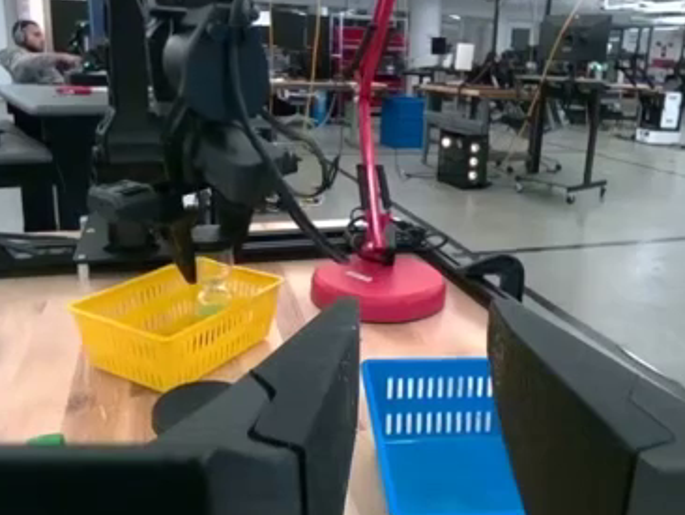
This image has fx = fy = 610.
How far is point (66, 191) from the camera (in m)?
1.125
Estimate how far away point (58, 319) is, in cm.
58.5
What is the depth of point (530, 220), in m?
4.264
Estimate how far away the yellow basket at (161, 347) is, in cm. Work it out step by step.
Real span: about 15.9 cm
Opposite edges: (89, 356), (277, 288)
Apparent span = sqrt((277 - 89)^2 + (356 - 288)^2) = 200 px
Depth = focal length * real span / apparent span = 610 * 15.9 / 200 = 48.5 cm
